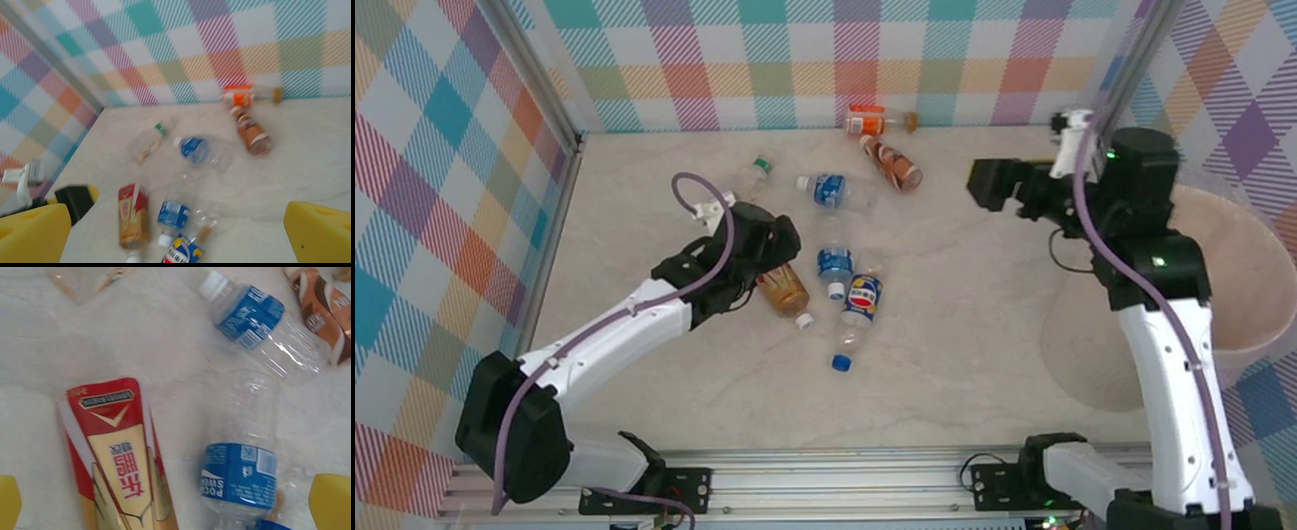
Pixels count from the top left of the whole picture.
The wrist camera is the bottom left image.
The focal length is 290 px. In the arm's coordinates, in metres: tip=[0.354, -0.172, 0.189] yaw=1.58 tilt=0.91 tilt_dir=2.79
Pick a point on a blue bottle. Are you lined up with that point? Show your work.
Blue bottle: pixel (240, 476)
Spot straight below the gripper: (92, 494)
Offset right in the picture ≈ 0.115 m
Offset up in the picture ≈ 0.012 m
Picture right, in the arm's axes = (cos(yaw), sin(yaw)) = (cos(1.58), sin(1.58)) = (-0.009, 1.000)
Picture up, in the arm's axes = (-sin(yaw), cos(yaw)) = (-1.000, -0.009)
Move = offset right * picture right + offset up * picture up = 0.115 * (-0.009, 1.000) + 0.012 * (-1.000, -0.009) = (-0.013, 0.115) m
Target = tip + move = (0.354, -0.172) + (-0.013, 0.115) = (0.341, -0.057) m
Length of the move = sqrt((-0.013)^2 + 0.115^2) = 0.116 m
Lined up (within 0.02 m)? 0.116 >= 0.02, so no
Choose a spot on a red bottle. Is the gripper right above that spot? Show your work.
Red bottle: pixel (123, 469)
Spot straight below the gripper: (92, 494)
Offset right in the picture ≈ 0.018 m
Offset up in the picture ≈ 0.016 m
Picture right, in the arm's axes = (cos(yaw), sin(yaw)) = (cos(1.58), sin(1.58)) = (-0.009, 1.000)
Picture up, in the arm's axes = (-sin(yaw), cos(yaw)) = (-1.000, -0.009)
Move = offset right * picture right + offset up * picture up = 0.018 * (-0.009, 1.000) + 0.016 * (-1.000, -0.009) = (-0.016, 0.018) m
Target = tip + move = (0.354, -0.172) + (-0.016, 0.018) = (0.338, -0.154) m
Length of the move = sqrt((-0.016)^2 + 0.018^2) = 0.024 m
Lined up (within 0.02 m)? 0.024 >= 0.02, so no
